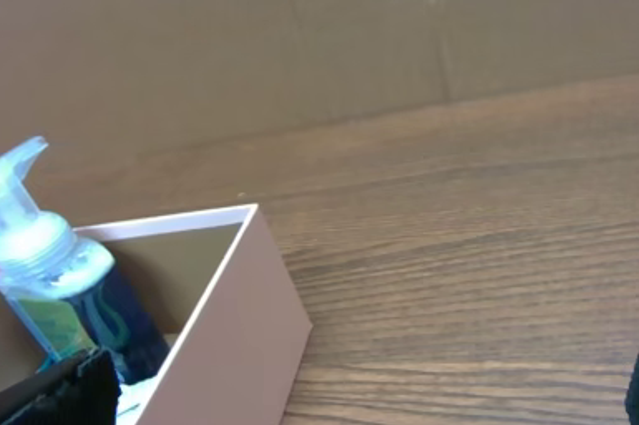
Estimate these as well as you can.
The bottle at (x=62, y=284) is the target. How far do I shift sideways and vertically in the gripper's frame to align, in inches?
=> 6.9 in to the left / 4.3 in down
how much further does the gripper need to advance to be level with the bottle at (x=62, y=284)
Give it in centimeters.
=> 18.2 cm
